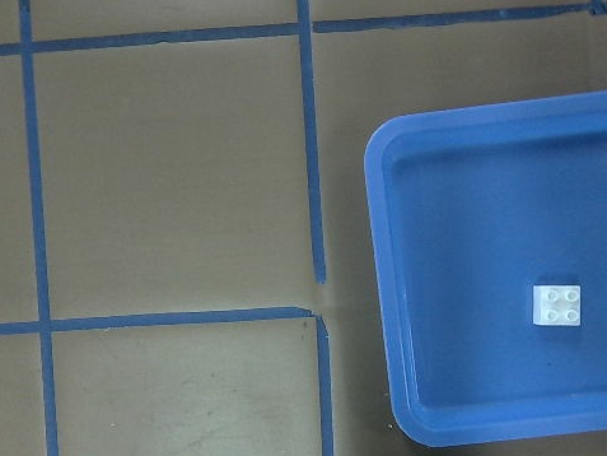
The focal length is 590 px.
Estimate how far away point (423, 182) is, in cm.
50.1
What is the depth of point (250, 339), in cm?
51.0
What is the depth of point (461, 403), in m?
0.505
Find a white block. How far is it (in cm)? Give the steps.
Location: (558, 302)
Edge pixels: (533, 305), (579, 305)
Size in the image = 579 − 533 = 46 px
True size ≈ 3.6 cm
Depth = focal length × true size ÷ size in the image = 590 × 3.6 ÷ 46 = 46.2 cm
